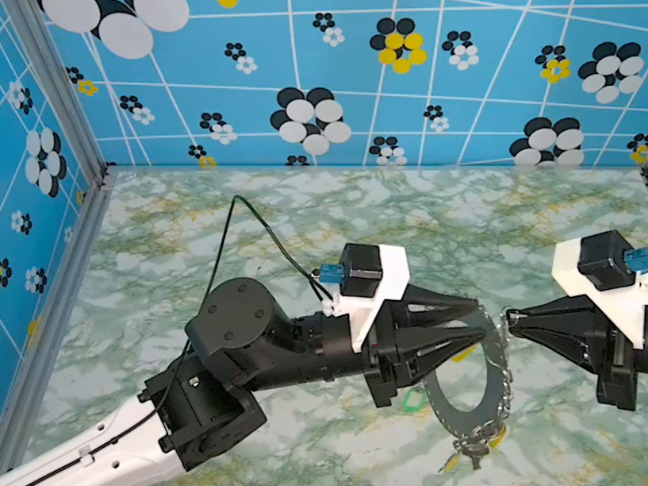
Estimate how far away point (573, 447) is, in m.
0.867
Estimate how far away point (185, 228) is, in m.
1.135
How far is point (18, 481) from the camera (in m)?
0.433
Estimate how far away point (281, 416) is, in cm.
89.5
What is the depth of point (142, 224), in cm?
114.0
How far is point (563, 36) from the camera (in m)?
1.028
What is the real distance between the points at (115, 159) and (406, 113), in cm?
63.0
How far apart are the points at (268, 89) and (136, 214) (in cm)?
36.2
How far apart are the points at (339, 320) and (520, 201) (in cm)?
80.1
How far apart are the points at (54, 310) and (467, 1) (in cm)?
91.1
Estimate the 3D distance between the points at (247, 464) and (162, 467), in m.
0.428
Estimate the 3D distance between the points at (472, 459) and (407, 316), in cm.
15.7
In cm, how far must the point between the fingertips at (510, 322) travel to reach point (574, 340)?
6.4
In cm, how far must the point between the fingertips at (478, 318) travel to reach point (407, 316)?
6.5
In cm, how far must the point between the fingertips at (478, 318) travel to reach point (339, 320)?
11.9
